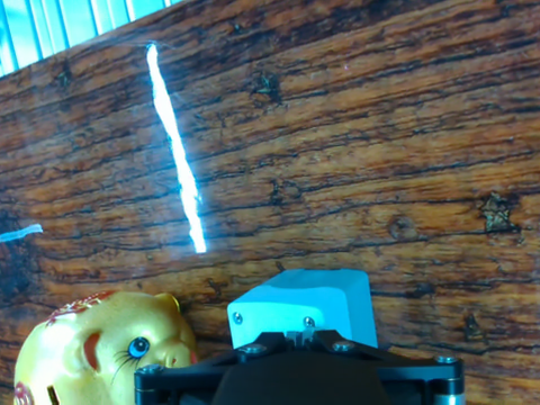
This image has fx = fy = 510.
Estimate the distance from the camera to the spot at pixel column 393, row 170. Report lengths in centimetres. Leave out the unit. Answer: 32.7
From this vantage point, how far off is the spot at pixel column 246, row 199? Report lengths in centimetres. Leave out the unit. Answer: 39.4
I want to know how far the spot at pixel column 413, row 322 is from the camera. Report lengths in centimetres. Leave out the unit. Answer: 33.9
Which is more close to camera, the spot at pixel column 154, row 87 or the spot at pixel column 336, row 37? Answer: spot at pixel column 336, row 37
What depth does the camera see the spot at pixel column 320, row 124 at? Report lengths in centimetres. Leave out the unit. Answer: 34.9
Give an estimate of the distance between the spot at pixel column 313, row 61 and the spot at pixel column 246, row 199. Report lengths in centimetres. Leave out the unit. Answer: 11.6
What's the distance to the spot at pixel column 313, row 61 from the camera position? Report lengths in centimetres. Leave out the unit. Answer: 34.2
